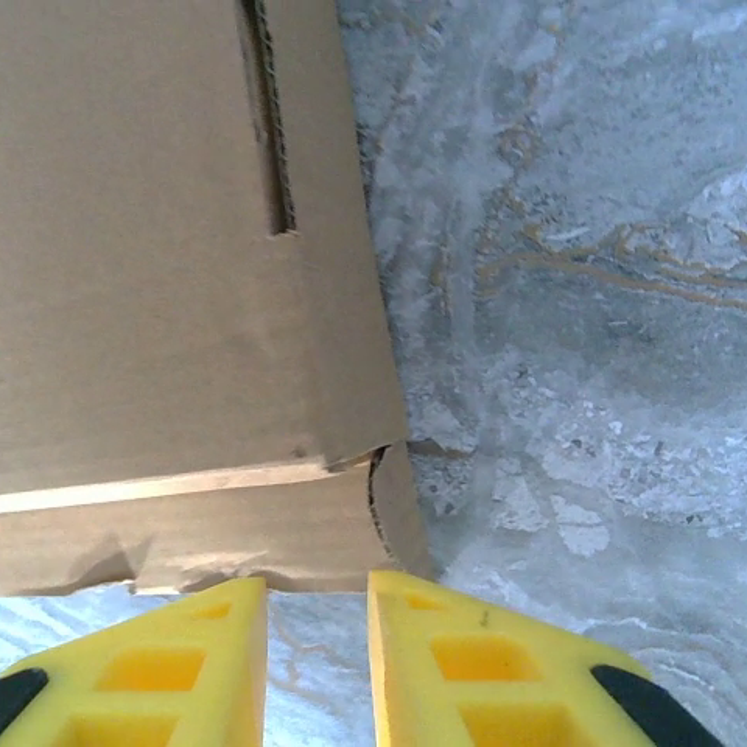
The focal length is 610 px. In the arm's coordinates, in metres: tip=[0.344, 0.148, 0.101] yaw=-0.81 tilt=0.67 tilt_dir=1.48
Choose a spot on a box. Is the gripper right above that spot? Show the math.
Box: at (97, 302)
Spot straight below the gripper: (461, 511)
Offset right in the image ≈ -0.074 m
Offset up in the image ≈ 0.057 m
Image right, in the arm's axes = (cos(yaw), sin(yaw)) = (cos(-0.81), sin(-0.81)) = (0.689, -0.724)
Image up, in the arm's axes = (-sin(yaw), cos(yaw)) = (0.724, 0.689)
Move = offset right · image right + offset up · image up = -0.074 · (0.689, -0.724) + 0.057 · (0.724, 0.689) = (-0.010, 0.093) m
New position = tip + move = (0.344, 0.148) + (-0.010, 0.093) = (0.334, 0.241) m
Length of the move = √((-0.010)² + 0.093²) = 0.094 m
Lined up (within 0.02 m)? 0.094 ≥ 0.02, so no
